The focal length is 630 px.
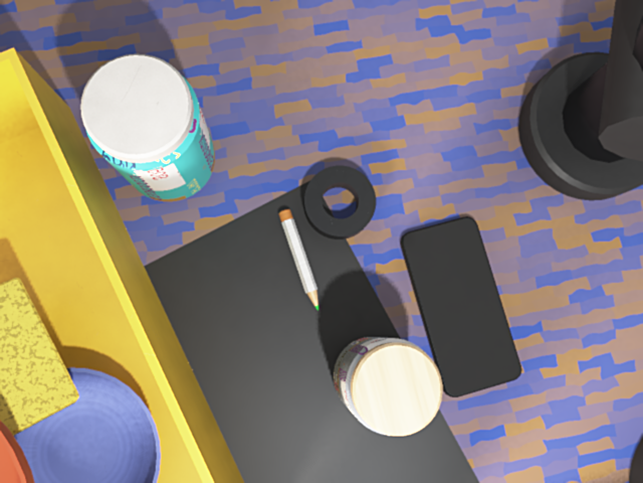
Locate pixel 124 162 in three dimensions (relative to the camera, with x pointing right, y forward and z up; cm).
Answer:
(-13.6, 43.4, 5.5)

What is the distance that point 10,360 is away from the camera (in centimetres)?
43.9

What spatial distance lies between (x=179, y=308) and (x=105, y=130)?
179 millimetres

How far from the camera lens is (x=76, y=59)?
56.3 centimetres

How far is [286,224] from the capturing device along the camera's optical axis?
0.544 meters

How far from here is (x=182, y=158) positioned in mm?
448

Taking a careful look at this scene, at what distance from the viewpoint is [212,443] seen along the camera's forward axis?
1.528 ft

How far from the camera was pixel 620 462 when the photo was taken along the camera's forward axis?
54.5 centimetres

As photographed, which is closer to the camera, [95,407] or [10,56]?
[10,56]

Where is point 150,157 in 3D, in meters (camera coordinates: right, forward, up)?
(-0.115, 0.422, 0.056)

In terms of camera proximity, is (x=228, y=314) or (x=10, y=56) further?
(x=228, y=314)

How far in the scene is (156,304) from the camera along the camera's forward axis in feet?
1.678

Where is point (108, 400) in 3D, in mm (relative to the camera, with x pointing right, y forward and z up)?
(-174, 512, -130)

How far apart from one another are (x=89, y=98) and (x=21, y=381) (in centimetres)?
20.2

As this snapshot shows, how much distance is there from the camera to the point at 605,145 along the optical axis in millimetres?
466

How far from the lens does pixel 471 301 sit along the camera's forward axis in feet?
1.798

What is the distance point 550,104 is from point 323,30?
21.5 cm

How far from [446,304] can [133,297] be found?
0.868 ft

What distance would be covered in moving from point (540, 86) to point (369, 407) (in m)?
0.326

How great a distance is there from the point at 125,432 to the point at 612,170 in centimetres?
46.8
